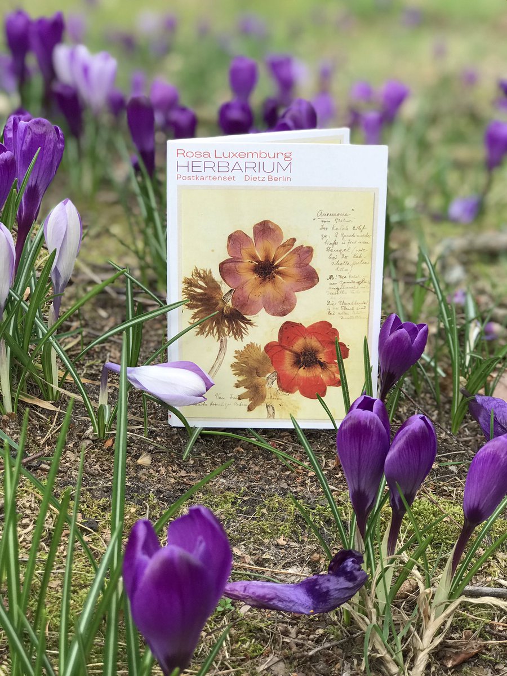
Say the depth of the spot at pixel <285, 178>. Reply in plain English.
Maybe 530 millimeters.
Work out how far the postcard set at <275, 271> is from the spot at pixel <238, 394>. Reply in plain English.
I'd say 67 millimeters.
At what distance from the camera does the postcard set at <275, 271> appear? Reply in plain English.
The depth is 539 millimeters.
